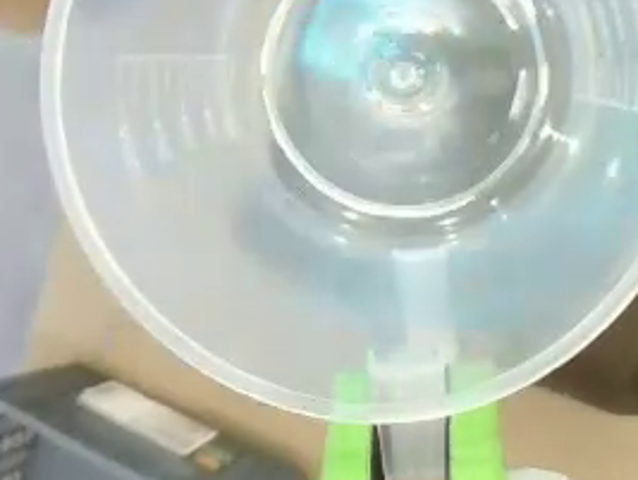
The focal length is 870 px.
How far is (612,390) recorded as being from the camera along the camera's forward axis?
0.490 meters

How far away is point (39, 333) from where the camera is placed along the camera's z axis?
60.7 cm

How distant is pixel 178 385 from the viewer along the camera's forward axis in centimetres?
58.1

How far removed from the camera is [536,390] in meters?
0.520

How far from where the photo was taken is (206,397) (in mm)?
576

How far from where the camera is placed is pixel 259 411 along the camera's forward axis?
569mm

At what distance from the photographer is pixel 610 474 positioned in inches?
20.13

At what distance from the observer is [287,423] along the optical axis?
22.21 inches

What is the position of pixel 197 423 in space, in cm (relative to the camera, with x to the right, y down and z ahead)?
(-8.1, 12.3, 56.8)

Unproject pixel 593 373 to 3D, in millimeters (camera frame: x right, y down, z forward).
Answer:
(165, 82, 503)

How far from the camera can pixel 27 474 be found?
0.611 m
